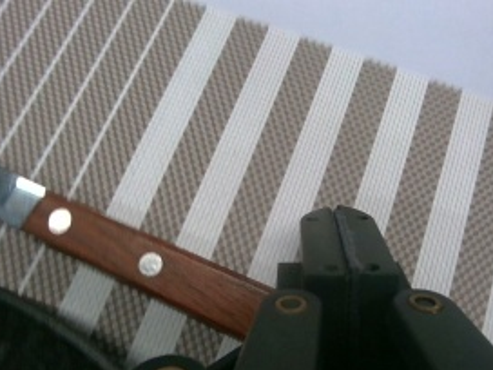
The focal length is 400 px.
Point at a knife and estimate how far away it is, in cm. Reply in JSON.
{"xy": [149, 263], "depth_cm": 10.0}
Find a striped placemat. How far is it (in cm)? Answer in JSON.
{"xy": [421, 164], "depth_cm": 12.3}
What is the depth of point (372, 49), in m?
0.133
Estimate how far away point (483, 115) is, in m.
0.128
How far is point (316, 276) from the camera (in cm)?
7.4
